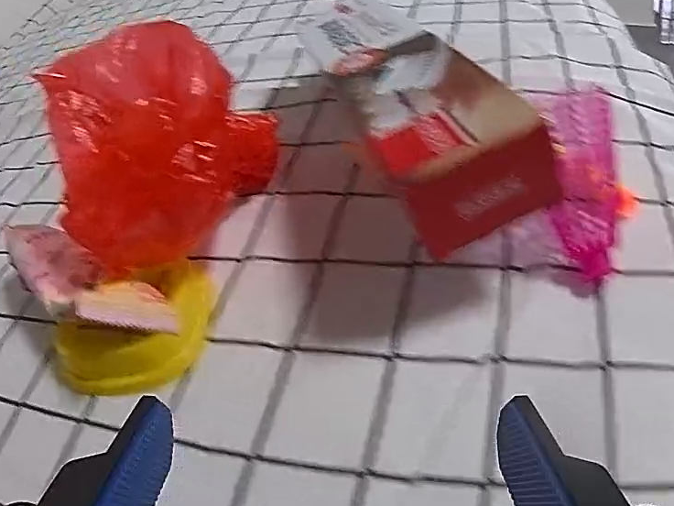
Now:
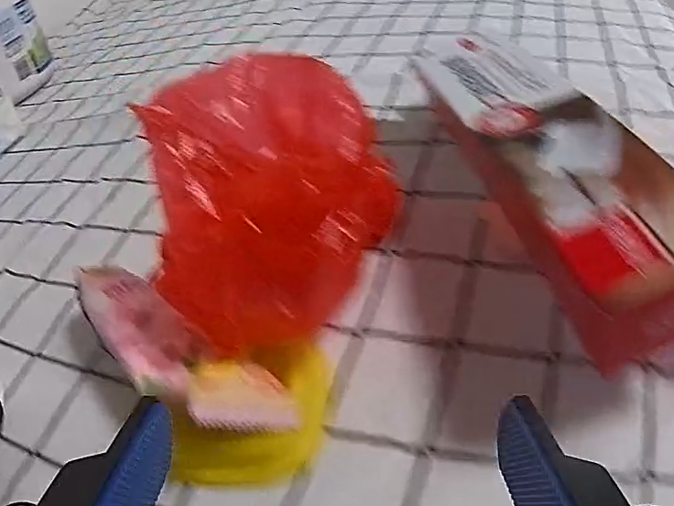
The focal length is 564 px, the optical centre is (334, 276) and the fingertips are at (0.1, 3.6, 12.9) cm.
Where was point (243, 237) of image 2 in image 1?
[118, 169]
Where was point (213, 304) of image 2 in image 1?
[102, 231]
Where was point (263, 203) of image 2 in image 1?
[133, 139]
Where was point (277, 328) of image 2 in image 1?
[154, 247]
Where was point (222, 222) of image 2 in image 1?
[102, 158]
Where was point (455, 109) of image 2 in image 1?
[318, 60]
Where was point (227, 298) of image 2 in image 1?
[111, 223]
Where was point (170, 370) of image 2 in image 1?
[74, 294]
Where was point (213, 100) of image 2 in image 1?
[96, 63]
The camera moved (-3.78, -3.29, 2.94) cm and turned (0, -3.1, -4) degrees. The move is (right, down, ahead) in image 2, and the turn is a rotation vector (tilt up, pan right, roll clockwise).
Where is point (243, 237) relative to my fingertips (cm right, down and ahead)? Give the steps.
Match in image 1: (118, 169)
Lens distortion: too large to triangulate
Estimated depth ~ 16.5 cm
Right of the camera = (x - centre x) * depth / focal length = (243 - 334) * 16.5 / 564 = -2.7 cm
Down from the camera = (y - centre y) * depth / focal length = (237 - 276) * 16.5 / 564 = -1.1 cm
Offset = (right, down, depth) - fingertips = (-2.7, -1.1, 16.5) - (0.1, 3.6, 12.9) = (-2.8, -4.7, 3.6) cm
If I closed now, would that point be between the fingertips? no
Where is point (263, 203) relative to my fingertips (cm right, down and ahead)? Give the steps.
Match in image 1: (133, 139)
Lens distortion: too large to triangulate
Estimated depth ~ 16.4 cm
Right of the camera = (x - centre x) * depth / focal length = (263 - 334) * 16.4 / 564 = -2.1 cm
Down from the camera = (y - centre y) * depth / focal length = (203 - 276) * 16.4 / 564 = -2.1 cm
Offset = (right, down, depth) - fingertips = (-2.1, -2.1, 16.4) - (0.1, 3.6, 12.9) = (-2.2, -5.7, 3.5) cm
If I closed now, would that point be between the fingertips? no
